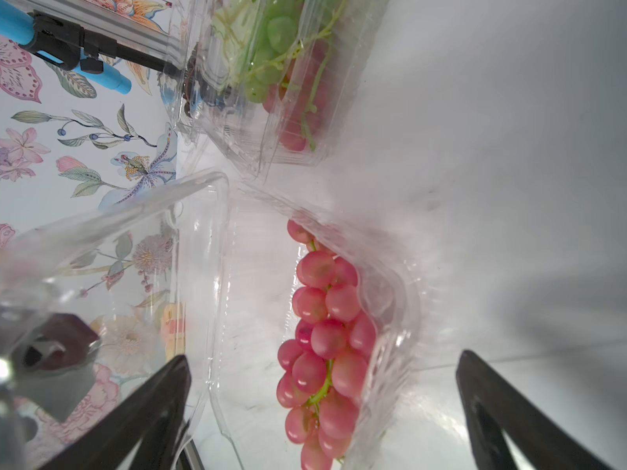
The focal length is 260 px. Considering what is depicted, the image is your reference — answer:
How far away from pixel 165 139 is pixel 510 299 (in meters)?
0.708

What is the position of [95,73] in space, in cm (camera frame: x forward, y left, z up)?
(33.6, 27.9, 19.4)

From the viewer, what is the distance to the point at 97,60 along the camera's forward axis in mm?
331

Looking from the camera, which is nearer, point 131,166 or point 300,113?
point 300,113

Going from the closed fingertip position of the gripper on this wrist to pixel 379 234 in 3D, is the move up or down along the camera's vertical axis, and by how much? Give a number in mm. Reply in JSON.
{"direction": "up", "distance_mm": 48}

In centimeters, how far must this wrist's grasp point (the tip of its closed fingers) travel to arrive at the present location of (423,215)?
8.7

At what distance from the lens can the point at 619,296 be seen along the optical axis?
83 mm

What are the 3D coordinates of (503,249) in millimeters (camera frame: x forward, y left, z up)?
(107, -78, -5)

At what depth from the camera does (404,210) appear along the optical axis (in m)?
0.142

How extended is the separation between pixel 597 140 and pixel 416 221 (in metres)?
0.070

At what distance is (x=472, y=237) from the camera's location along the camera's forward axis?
4.56 inches

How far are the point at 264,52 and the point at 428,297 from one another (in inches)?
6.20

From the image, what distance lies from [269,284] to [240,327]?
0.085 meters

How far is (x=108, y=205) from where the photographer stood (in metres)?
0.568

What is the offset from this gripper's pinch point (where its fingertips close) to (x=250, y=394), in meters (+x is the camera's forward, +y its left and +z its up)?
(0.183, 0.068, -0.106)

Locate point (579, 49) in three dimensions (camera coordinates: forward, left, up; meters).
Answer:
(0.089, -0.094, 0.061)

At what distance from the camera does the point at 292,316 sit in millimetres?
222

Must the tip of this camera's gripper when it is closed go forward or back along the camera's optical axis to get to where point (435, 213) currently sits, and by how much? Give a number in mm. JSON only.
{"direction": "forward", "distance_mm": 32}

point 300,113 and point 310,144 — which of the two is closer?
point 300,113

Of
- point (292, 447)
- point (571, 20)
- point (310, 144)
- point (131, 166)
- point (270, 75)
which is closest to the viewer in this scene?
point (571, 20)

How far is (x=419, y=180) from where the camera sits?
13.5cm

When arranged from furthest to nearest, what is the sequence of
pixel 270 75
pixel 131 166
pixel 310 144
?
pixel 131 166
pixel 310 144
pixel 270 75

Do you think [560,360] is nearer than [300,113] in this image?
Yes

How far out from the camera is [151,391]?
79 mm

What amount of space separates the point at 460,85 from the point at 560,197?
0.062 m

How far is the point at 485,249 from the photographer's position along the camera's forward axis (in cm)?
11.2

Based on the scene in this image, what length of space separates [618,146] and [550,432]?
0.276 ft
